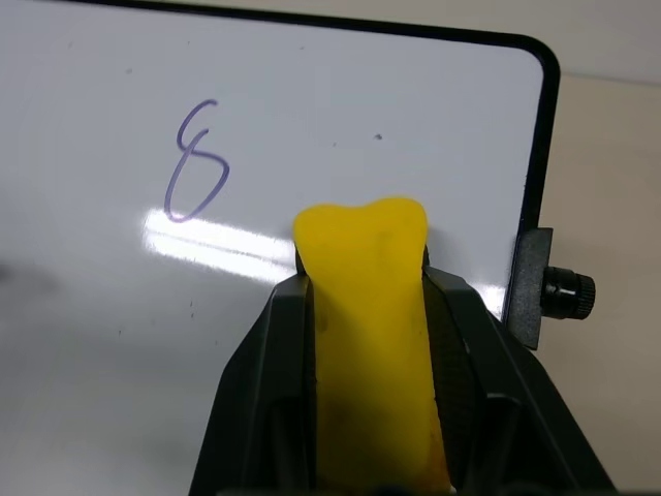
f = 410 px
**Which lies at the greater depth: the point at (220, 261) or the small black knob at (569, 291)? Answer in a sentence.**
Measured from the camera, the farther of the point at (220, 261) and the small black knob at (569, 291) is the point at (220, 261).

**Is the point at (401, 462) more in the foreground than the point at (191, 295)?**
Yes

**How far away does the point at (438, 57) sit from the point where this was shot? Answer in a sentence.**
From the look of it, the point at (438, 57) is 0.132 metres from the camera.

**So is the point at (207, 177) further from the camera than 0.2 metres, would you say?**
No

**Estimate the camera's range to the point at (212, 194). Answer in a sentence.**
The camera depth at the point at (212, 194) is 0.131 metres.

